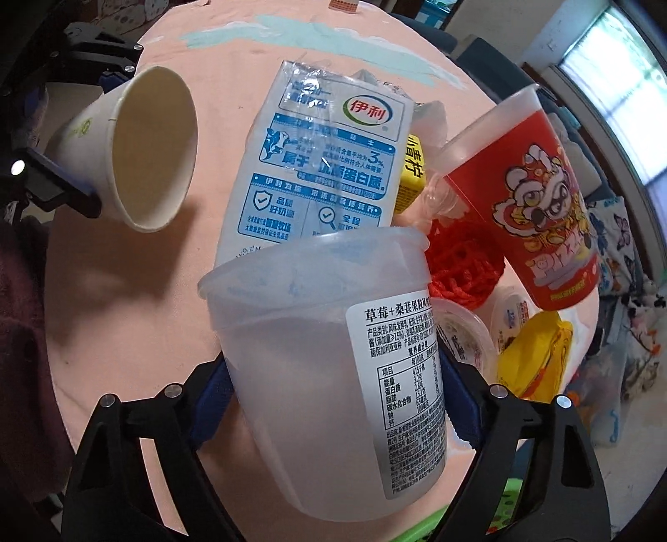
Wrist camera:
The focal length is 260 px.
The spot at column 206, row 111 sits 15.3 cm from the camera.
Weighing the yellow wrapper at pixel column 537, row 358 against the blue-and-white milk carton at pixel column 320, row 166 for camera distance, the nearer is the blue-and-white milk carton.
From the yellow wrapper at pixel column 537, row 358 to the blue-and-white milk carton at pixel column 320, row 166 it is 16.4 cm.
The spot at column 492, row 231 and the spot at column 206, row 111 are 21.3 cm apart.
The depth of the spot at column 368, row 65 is 25.2 cm.
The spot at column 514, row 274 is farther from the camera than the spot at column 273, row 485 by 9.7 cm.
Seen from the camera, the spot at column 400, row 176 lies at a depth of 8.1 cm.
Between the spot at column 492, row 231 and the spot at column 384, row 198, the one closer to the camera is the spot at column 384, row 198.
